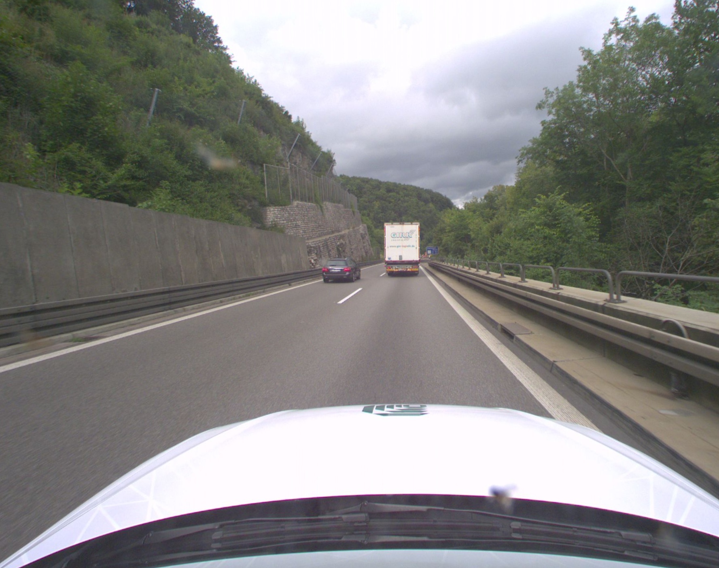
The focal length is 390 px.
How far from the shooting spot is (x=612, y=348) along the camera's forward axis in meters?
4.72

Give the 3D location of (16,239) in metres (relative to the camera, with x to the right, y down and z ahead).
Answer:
(-6.56, -0.87, 8.08)

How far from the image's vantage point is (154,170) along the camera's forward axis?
19163mm

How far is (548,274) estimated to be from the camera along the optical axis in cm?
2451

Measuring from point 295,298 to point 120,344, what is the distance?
7376 mm

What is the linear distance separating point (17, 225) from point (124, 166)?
11601 mm

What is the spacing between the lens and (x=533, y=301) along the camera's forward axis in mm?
7383

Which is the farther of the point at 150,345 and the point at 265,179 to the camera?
the point at 265,179

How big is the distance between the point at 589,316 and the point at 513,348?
1.47 meters

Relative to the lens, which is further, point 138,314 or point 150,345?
point 138,314

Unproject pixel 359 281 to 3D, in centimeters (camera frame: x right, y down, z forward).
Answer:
(9, -19, 2381)

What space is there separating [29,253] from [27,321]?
1580 mm

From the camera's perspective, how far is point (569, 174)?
114ft

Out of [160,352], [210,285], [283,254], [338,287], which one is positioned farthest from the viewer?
[283,254]

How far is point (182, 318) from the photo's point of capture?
10.6m

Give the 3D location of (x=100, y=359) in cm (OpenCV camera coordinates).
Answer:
(-397, 112, 651)

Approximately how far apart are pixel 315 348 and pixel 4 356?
507 cm

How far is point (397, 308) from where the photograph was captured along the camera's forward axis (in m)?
11.5

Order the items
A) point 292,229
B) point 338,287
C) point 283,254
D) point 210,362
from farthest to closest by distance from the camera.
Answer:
point 292,229 → point 283,254 → point 338,287 → point 210,362

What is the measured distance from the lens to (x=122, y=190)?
17412 mm

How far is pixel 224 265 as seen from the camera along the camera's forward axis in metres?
16.4

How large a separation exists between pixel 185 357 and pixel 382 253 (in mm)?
21719

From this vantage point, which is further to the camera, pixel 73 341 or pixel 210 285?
pixel 210 285
